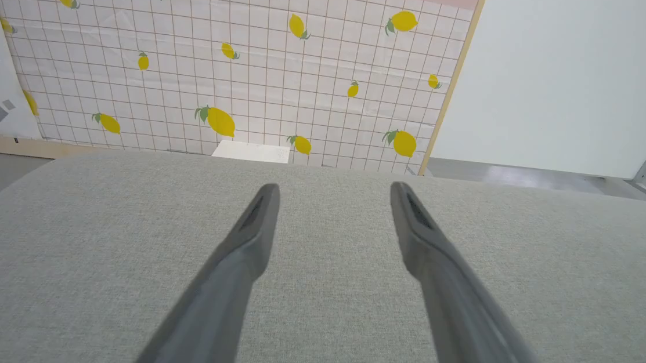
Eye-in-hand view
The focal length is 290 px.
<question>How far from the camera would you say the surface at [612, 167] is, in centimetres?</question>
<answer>125.1 centimetres</answer>
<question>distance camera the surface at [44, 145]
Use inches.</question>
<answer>35.2 inches</answer>
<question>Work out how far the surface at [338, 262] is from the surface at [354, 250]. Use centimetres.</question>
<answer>2.3 centimetres</answer>
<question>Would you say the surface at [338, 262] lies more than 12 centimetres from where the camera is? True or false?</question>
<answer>true</answer>
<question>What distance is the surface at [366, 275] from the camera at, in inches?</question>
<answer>10.0 inches</answer>
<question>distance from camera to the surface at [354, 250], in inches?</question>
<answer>11.0 inches</answer>
